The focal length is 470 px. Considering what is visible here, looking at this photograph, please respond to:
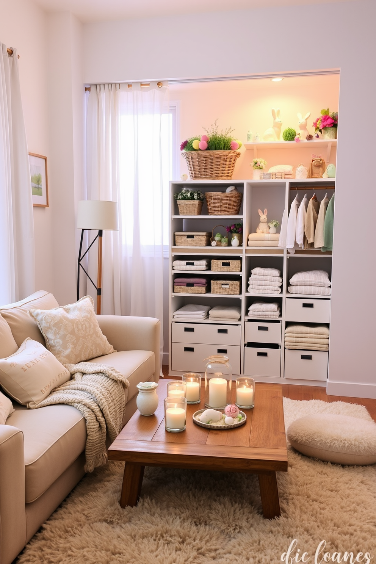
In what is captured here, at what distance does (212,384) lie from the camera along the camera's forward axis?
2.25 metres

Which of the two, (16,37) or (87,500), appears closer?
(87,500)

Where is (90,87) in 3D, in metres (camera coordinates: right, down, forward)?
(-0.84, -1.67, 4.04)

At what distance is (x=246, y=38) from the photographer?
11.8ft

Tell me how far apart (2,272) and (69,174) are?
3.82 ft

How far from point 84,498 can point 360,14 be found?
3.58 metres

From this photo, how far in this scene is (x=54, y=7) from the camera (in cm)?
366

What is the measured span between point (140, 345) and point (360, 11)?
2837 mm

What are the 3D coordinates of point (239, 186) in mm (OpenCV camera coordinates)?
(445, -830, 4090)

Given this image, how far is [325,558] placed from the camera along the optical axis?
5.71 ft

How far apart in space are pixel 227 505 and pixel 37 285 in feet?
7.67

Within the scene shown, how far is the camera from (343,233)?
3502 mm

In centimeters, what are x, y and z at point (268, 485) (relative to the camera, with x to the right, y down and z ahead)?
(33, 84, 194)

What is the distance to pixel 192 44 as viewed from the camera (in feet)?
12.2

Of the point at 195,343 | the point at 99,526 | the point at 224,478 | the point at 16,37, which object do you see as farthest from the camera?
the point at 195,343

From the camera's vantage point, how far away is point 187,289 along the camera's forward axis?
395 centimetres

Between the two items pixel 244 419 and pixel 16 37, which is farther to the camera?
pixel 16 37

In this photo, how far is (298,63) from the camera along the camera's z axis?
3.53 m

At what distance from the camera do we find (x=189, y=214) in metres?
3.92

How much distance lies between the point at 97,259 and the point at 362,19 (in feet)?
8.80

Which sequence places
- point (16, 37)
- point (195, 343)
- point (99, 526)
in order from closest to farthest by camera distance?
point (99, 526) < point (16, 37) < point (195, 343)

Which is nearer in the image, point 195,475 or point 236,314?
point 195,475

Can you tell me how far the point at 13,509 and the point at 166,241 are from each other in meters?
2.86
